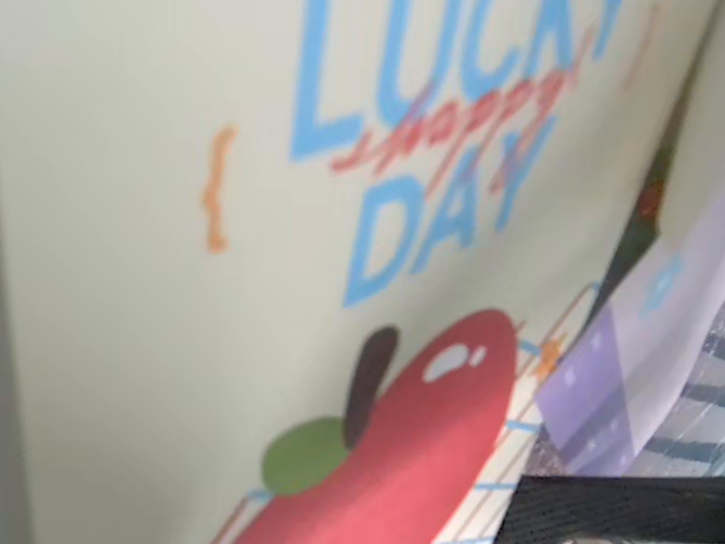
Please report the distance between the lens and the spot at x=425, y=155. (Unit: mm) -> 68 millimeters
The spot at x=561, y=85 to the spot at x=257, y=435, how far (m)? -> 0.043 meters
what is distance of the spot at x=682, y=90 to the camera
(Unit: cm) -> 10.5 centimeters
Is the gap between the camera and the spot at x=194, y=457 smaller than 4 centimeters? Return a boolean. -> false
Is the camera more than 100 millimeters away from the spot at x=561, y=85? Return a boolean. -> false
